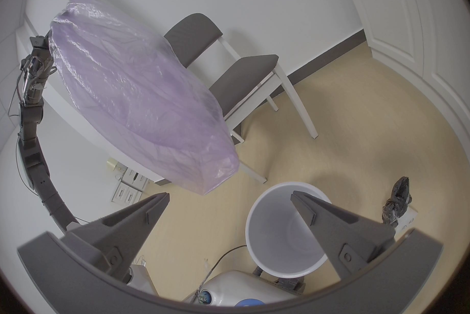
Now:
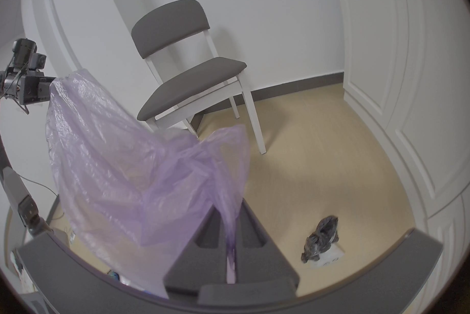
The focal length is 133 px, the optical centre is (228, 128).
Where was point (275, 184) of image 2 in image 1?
[338, 164]
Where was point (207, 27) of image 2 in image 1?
[220, 34]
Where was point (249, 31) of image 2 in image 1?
[259, 23]
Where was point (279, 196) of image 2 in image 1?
[345, 175]
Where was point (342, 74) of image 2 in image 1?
[362, 32]
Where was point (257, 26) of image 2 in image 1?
[264, 16]
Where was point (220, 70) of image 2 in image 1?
[254, 69]
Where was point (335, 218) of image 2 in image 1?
[407, 179]
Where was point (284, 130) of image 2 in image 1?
[327, 107]
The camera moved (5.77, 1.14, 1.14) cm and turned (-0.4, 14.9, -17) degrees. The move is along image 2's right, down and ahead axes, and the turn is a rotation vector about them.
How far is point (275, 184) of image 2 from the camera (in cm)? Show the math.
Same point in image 1: (338, 164)
Lens distortion: too large to triangulate
Estimated depth ~ 50.2 cm
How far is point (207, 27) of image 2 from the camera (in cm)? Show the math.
Same point in image 1: (220, 34)
Lens distortion: too large to triangulate
Estimated depth ~ 57.3 cm
